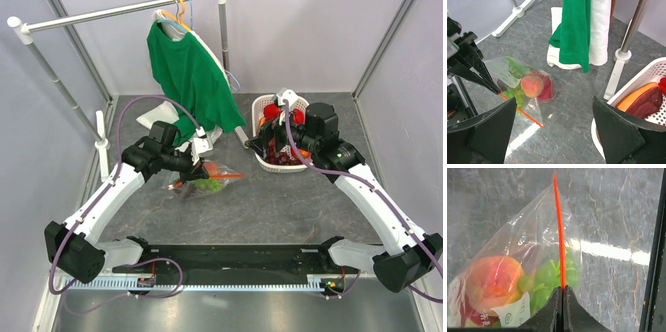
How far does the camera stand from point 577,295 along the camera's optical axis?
340 mm

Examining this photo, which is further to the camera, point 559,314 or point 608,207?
point 608,207

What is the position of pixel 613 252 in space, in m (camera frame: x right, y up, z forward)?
(0.099, -0.005, 0.356)

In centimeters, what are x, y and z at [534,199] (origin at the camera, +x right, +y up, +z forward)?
(-3.7, 8.6, 36.5)

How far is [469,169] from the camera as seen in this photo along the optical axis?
1.215 feet

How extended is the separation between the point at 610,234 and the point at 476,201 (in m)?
0.236

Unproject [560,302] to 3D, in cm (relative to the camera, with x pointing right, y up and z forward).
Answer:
(0.2, -2.9, 11.3)

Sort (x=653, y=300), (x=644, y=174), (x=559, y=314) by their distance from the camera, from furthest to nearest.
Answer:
(x=644, y=174), (x=653, y=300), (x=559, y=314)

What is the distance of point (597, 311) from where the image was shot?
33.7 cm

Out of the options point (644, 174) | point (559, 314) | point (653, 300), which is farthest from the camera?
point (644, 174)

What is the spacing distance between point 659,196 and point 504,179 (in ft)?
0.919

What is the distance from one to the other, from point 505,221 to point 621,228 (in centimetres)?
20.1

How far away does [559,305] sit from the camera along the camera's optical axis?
108 mm

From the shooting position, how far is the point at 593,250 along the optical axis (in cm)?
35.5

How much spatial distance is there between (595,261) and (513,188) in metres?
0.189

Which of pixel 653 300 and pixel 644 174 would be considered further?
pixel 644 174

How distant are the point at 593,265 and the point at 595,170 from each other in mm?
172

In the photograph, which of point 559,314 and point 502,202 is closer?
point 559,314

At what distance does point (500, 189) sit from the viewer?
0.367 m

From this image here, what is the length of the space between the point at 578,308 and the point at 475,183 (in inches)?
13.18

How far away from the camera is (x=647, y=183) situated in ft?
1.252

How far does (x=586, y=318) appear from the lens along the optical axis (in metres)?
0.088

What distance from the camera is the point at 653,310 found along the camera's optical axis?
1.129ft
